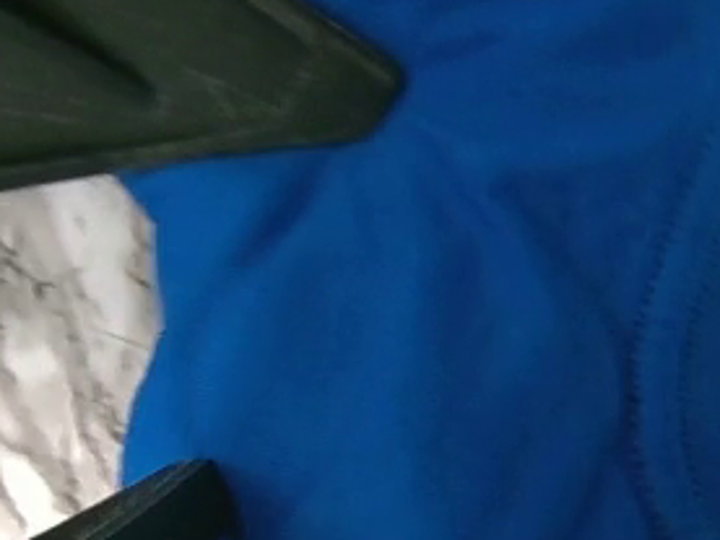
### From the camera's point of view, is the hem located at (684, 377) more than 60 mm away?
yep

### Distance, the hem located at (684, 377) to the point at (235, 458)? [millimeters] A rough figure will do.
approx. 70 mm

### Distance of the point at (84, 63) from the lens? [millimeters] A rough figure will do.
approx. 162 mm

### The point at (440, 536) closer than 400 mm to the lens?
yep

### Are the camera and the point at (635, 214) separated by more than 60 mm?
yep

